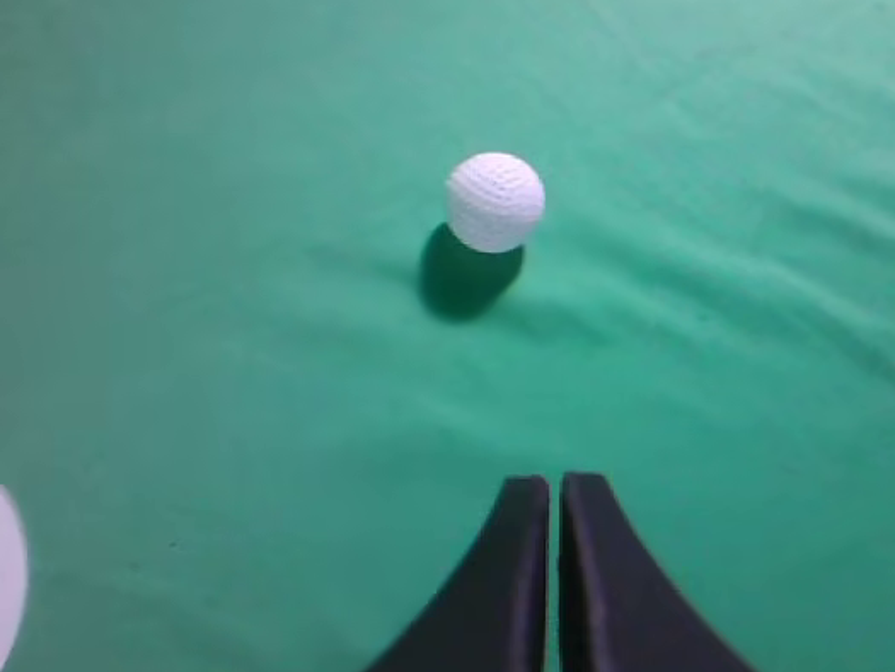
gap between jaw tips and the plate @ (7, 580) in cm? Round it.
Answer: It measures 24 cm.
